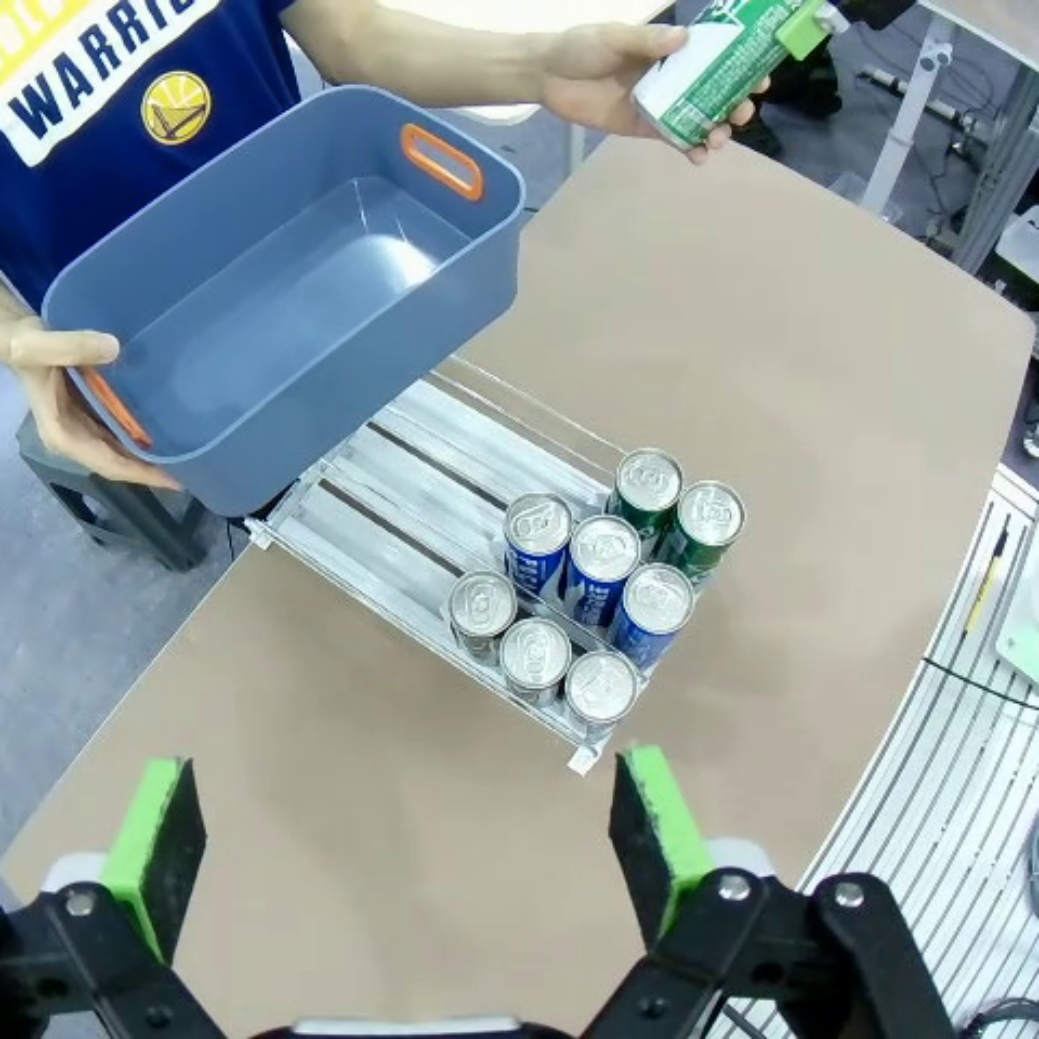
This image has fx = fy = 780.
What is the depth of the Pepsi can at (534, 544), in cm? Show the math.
Actual size ≈ 4.4 cm
Endpoints: (507, 544), (568, 544)
Size in pixels = 568 − 507 = 61 px
Depth = focal length × actual size / size in pixels = 780 × 4.4 / 61 = 56.3 cm
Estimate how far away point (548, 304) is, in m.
0.799
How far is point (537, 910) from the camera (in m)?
0.592
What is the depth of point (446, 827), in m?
0.629
